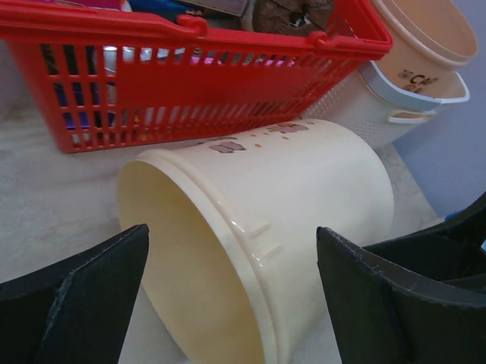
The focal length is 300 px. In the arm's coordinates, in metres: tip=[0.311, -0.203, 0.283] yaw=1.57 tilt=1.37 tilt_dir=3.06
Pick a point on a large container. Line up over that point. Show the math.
Large container: pixel (233, 236)
Going straight down, the gripper lands at: (158, 302)
Offset right in the image ~ 0.010 m
Offset up in the image ~ 0.008 m
Image right, in the arm's axes = (cos(yaw), sin(yaw)) = (cos(1.57), sin(1.57)) = (0.001, 1.000)
Image up, in the arm's axes = (-sin(yaw), cos(yaw)) = (-1.000, 0.001)
Move = offset right * image right + offset up * image up = 0.010 * (0.001, 1.000) + 0.008 * (-1.000, 0.001) = (-0.008, 0.010) m
New position = tip + move = (0.311, -0.203) + (-0.008, 0.010) = (0.303, -0.193) m
Distance to move = sqrt((-0.008)**2 + 0.010**2) = 0.013 m
Lined up before the move (within 0.02 m)? 0.013 < 0.02, so yes
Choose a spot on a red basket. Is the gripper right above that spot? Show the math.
Red basket: pixel (233, 81)
Going straight down, the gripper lands at: (158, 302)
Offset right in the image ~ 0.033 m
Offset up in the image ~ 0.229 m
Image right, in the arm's axes = (cos(yaw), sin(yaw)) = (cos(1.57), sin(1.57)) = (0.001, 1.000)
Image up, in the arm's axes = (-sin(yaw), cos(yaw)) = (-1.000, 0.001)
Move = offset right * image right + offset up * image up = 0.033 * (0.001, 1.000) + 0.229 * (-1.000, 0.001) = (-0.229, 0.033) m
New position = tip + move = (0.311, -0.203) + (-0.229, 0.033) = (0.082, -0.170) m
Distance to move = sqrt((-0.229)**2 + 0.033**2) = 0.231 m
Lined up (within 0.02 m)? 0.231 >= 0.02, so no
